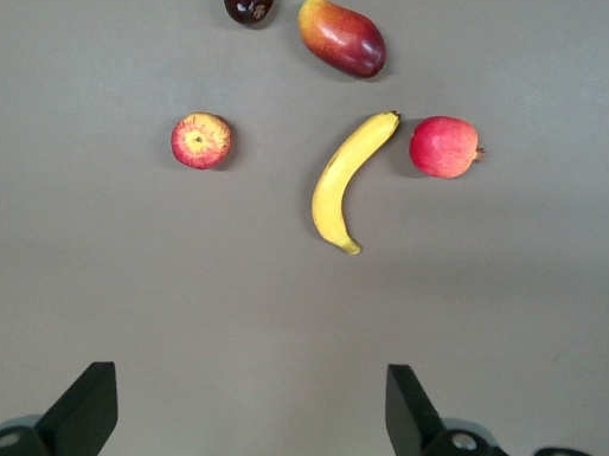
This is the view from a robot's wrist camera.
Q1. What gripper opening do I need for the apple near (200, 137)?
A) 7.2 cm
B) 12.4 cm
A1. A

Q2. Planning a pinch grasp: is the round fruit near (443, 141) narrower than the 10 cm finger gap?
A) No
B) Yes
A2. B

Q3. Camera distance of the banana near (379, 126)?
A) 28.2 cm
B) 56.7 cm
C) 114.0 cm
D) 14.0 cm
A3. B

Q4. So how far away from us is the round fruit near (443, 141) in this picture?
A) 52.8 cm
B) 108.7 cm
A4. A

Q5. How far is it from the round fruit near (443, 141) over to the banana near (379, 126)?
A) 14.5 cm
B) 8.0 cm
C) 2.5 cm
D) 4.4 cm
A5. B

